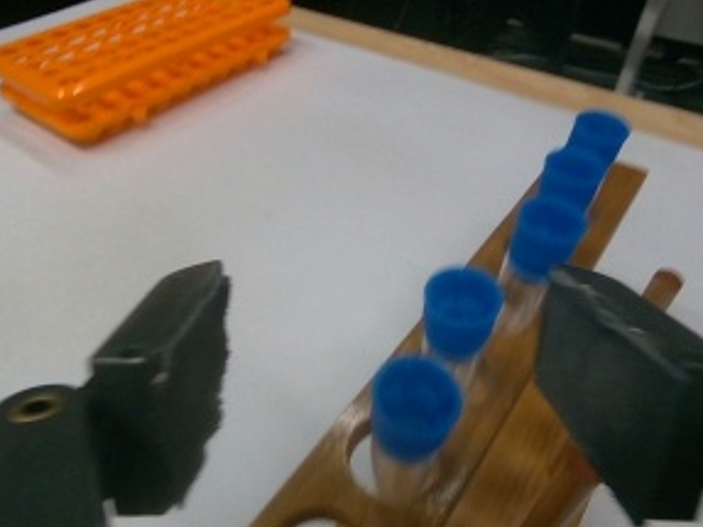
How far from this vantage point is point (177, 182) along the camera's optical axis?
1.184 ft

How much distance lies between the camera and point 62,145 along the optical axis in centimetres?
39.6

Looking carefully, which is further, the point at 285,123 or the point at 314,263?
the point at 285,123

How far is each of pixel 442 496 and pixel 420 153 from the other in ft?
0.967

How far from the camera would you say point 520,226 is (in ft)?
0.446

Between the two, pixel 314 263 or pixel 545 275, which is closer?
pixel 545 275

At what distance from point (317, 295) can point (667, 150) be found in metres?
0.280

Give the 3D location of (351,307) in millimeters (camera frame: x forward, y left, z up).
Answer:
(279, 0, -23)

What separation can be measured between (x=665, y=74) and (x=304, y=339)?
6.624 feet

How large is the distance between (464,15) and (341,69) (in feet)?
5.119

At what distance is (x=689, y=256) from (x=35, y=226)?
1.281ft

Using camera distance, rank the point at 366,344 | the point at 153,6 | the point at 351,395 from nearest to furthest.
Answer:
1. the point at 351,395
2. the point at 366,344
3. the point at 153,6

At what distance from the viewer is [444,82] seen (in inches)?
18.42

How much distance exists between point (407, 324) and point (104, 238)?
191 millimetres

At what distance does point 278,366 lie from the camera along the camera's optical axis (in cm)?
25.1

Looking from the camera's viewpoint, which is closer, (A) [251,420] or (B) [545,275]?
(B) [545,275]

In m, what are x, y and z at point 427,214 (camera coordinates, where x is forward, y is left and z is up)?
(0.335, -0.047, 0.030)

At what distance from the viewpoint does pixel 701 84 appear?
5.863 feet

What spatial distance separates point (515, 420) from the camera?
216mm

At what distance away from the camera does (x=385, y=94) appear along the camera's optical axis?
17.78 inches

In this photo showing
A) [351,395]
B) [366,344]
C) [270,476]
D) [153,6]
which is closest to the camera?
[270,476]

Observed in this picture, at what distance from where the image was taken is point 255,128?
413mm

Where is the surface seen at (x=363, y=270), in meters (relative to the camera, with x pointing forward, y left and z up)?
(0.299, -0.007, -0.004)
